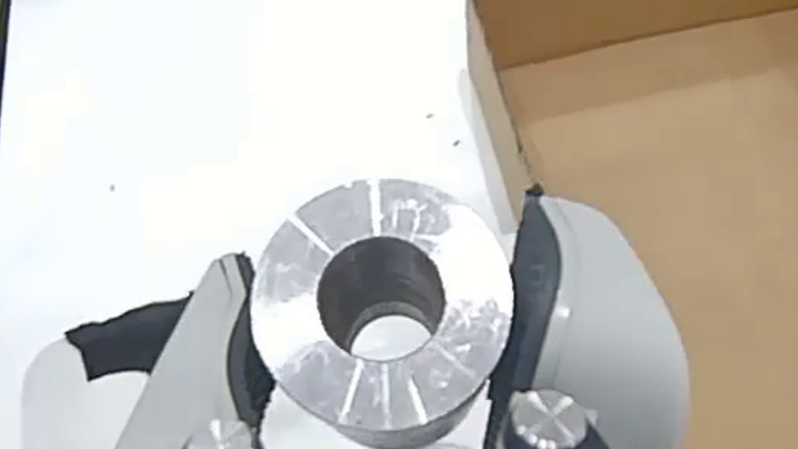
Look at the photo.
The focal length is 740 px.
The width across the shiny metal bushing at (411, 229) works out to 3.9 centimetres.
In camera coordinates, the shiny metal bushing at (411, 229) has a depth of 11.3 centimetres.
